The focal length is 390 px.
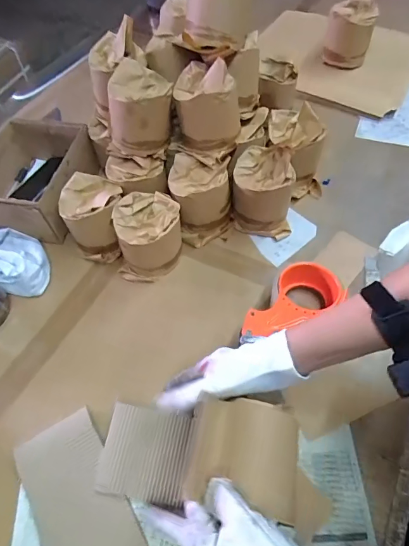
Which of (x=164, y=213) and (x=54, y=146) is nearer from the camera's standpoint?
(x=164, y=213)

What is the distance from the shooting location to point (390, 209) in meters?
0.656

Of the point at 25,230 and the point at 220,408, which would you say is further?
the point at 25,230

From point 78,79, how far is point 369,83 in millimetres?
706

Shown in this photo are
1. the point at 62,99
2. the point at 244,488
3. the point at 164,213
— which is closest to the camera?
the point at 244,488

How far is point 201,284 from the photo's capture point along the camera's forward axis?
570 mm

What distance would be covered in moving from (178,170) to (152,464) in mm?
416

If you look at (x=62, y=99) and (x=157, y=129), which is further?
(x=62, y=99)

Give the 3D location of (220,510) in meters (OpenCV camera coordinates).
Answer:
(0.013, 0.198, 0.322)

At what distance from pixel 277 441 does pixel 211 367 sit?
0.096 meters

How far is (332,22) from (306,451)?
840 mm

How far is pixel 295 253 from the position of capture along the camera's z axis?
1.974 ft

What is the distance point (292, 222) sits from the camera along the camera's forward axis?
0.645 metres

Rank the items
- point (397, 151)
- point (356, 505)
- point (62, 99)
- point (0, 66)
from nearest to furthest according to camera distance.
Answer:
point (356, 505) < point (397, 151) < point (62, 99) < point (0, 66)

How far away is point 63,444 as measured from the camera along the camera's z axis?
46.9cm

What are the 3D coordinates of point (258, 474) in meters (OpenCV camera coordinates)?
(0.051, 0.188, 0.362)

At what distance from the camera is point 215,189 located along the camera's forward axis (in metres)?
0.571

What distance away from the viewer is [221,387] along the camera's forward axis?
1.262 ft

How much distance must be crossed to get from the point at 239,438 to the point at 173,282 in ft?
0.840

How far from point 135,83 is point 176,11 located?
20.0cm

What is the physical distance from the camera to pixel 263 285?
1.887 feet

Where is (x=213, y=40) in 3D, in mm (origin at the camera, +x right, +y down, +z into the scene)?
(13, -342, 569)

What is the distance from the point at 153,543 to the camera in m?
0.405
